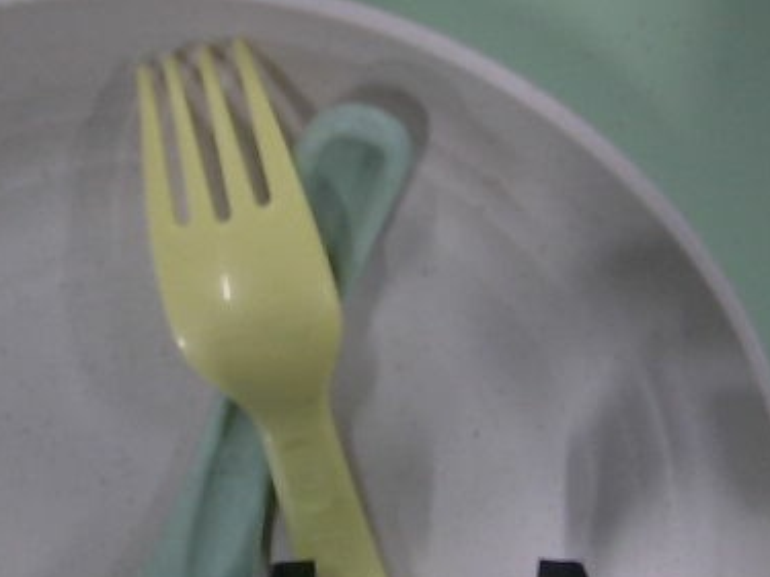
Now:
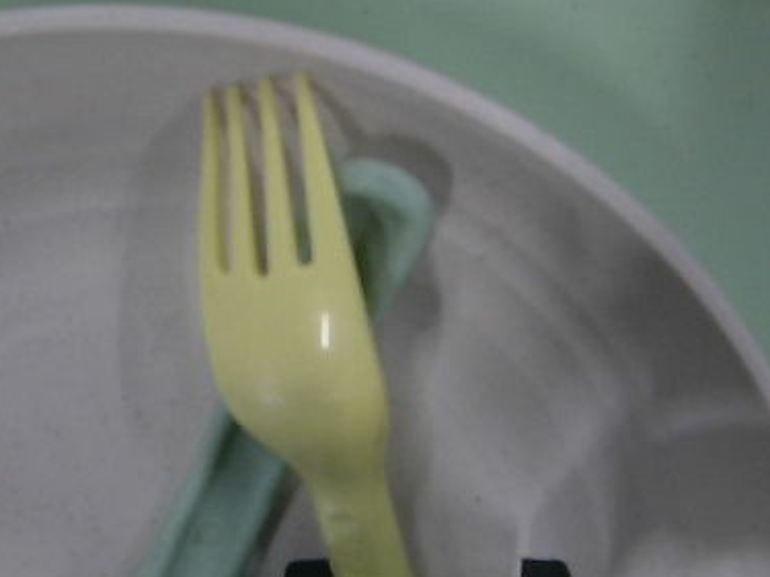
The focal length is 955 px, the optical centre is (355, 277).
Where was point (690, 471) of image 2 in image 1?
[671, 409]
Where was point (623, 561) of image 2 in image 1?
[609, 494]
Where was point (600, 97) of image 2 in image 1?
[589, 63]
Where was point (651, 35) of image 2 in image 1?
[636, 6]
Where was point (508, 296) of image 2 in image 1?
[503, 245]
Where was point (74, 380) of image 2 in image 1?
[106, 322]
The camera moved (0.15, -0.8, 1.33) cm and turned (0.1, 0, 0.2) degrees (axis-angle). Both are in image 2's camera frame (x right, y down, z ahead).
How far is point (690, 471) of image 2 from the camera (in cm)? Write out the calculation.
Same point in image 1: (671, 409)
Lens distortion: small
Corrected for the turn = (671, 409) rotated by (-0.1, 0, -0.2) degrees = (672, 410)
Parallax in y = 410 - 471 = -61 px
Pixels from centre = 410 - 277 = 133 px
Depth = (focal length * move down - pixels from centre * move ahead) / parallax = (955 * (-0.8) - 133 * 1.33) / (-61) = (-764 - 176.89) / (-61) = -940.89 / (-61) = 15.4 cm
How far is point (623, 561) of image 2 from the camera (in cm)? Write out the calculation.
Same point in image 1: (609, 494)
Lens distortion: small
Corrected for the turn = (609, 494) rotated by (-0.1, 0, -0.2) degrees = (610, 495)
Parallax in y = 495 - 561 = -66 px
Pixels from centre = 495 - 277 = 218 px
Depth = (focal length * move down - pixels from centre * move ahead) / parallax = (955 * (-0.8) - 218 * 1.33) / (-66) = (-764 - 289.94) / (-66) = -1053.94 / (-66) = 16.0 cm
